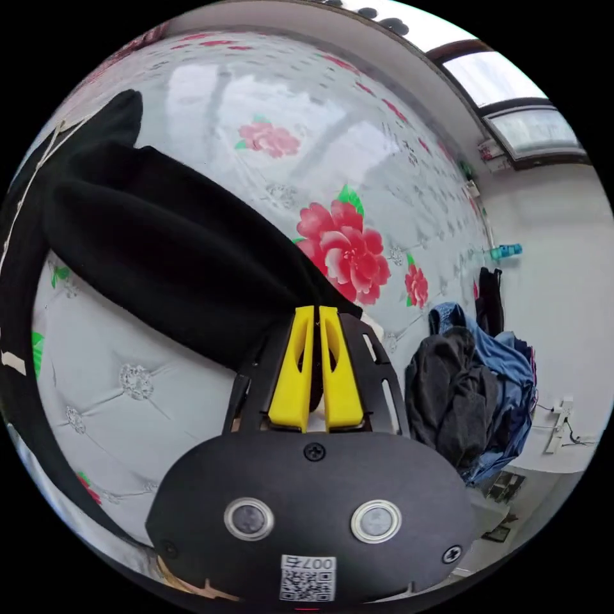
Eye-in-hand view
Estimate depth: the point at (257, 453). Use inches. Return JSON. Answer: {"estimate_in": 1.7}
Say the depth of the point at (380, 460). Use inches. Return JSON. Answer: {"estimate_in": 1.6}
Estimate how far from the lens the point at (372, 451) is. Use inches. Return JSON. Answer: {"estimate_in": 1.7}
